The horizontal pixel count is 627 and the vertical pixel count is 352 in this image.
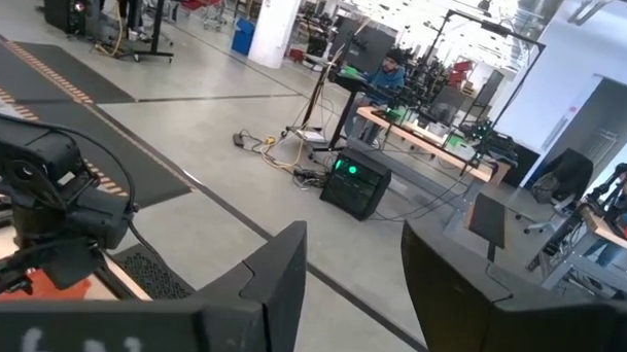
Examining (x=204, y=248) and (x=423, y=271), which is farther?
(x=204, y=248)

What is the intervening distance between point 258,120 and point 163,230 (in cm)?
259.4

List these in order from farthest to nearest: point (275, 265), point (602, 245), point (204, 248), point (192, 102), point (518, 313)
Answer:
point (192, 102)
point (602, 245)
point (204, 248)
point (275, 265)
point (518, 313)

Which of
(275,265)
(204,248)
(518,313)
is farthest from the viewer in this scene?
(204,248)

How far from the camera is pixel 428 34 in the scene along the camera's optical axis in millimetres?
4815

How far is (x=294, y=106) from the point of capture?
5558mm

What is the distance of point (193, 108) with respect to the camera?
4.140 m

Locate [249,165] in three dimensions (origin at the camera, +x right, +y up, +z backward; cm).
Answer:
(-63.4, 10.7, -333.6)

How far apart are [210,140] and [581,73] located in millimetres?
5432

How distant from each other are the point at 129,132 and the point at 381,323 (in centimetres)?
272.4

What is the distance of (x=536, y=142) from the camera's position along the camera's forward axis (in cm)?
526.6

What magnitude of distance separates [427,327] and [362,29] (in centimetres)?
380.1

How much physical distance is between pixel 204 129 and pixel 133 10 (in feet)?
9.053

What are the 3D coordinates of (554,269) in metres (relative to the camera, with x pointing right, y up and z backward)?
(2.211, -0.856, -2.929)

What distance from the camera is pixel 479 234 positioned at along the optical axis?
3.827m

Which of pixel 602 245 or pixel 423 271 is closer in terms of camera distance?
pixel 423 271

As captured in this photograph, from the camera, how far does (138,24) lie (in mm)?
5116

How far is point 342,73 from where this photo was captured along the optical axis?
11.724ft

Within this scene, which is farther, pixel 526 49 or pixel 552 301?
pixel 526 49

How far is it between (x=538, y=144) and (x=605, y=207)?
8.295ft

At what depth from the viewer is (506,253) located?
3634mm

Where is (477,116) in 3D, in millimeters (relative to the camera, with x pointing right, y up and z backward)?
(1617, 584, -3207)

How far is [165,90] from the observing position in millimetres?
4352
